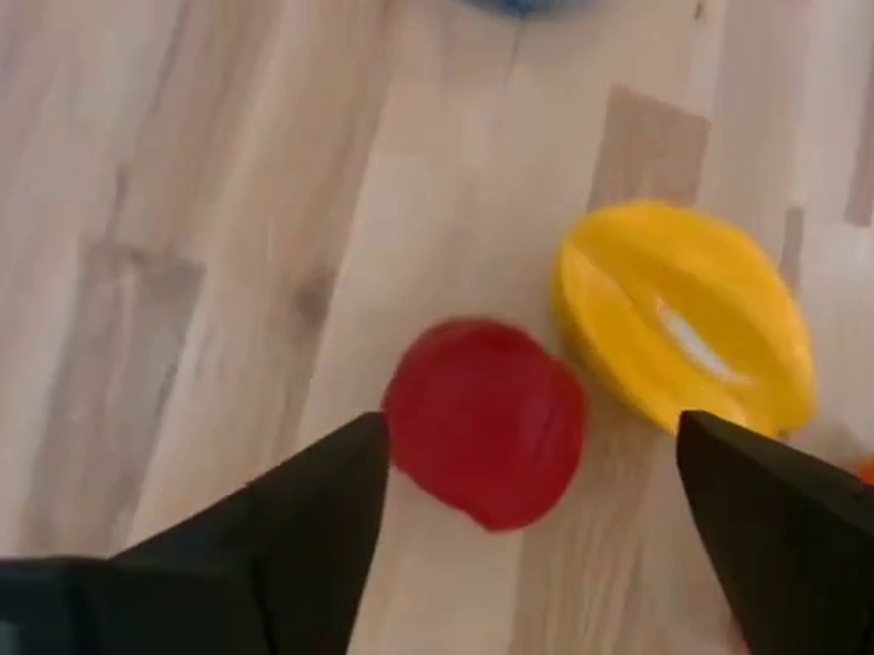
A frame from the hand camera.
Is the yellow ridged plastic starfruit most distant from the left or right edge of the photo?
left
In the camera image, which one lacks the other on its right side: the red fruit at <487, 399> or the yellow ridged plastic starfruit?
the yellow ridged plastic starfruit
